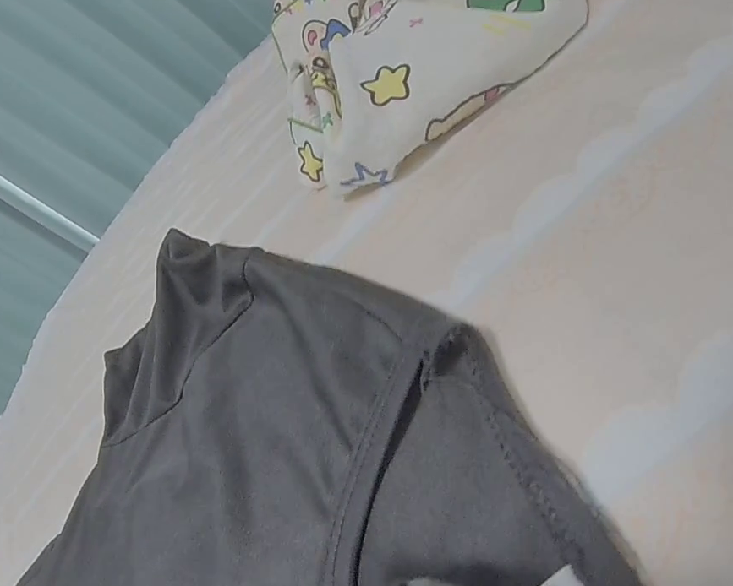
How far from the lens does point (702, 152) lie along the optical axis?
0.116 m

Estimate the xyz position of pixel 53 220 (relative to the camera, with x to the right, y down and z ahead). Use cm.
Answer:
(-115.1, -30.6, 140.3)

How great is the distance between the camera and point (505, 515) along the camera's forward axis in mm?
95

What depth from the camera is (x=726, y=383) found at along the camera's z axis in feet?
0.270

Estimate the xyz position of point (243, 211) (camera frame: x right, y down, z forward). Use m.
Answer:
(-0.095, -0.065, 0.337)

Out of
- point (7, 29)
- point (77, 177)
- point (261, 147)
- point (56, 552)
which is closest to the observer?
point (56, 552)

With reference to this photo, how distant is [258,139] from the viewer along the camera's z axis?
0.441m

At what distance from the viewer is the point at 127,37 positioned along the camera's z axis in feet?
3.860

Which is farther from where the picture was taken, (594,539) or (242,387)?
(242,387)

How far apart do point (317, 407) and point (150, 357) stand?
171 mm

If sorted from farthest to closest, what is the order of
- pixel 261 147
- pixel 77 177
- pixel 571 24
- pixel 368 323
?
pixel 77 177
pixel 261 147
pixel 571 24
pixel 368 323

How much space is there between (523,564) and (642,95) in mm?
159

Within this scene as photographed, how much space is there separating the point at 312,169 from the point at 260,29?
1.330 m

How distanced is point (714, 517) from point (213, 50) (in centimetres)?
156.7

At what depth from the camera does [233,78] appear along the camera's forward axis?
941 millimetres

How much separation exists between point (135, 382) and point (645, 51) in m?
0.342

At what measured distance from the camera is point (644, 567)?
7.3 centimetres

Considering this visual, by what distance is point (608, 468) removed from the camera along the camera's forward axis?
0.089 meters

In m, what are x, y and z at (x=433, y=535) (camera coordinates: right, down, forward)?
(0.019, 0.063, 0.103)

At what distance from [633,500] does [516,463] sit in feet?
0.096

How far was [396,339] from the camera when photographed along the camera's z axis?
0.469 feet

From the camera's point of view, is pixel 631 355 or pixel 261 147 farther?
pixel 261 147

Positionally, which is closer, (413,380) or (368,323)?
(413,380)
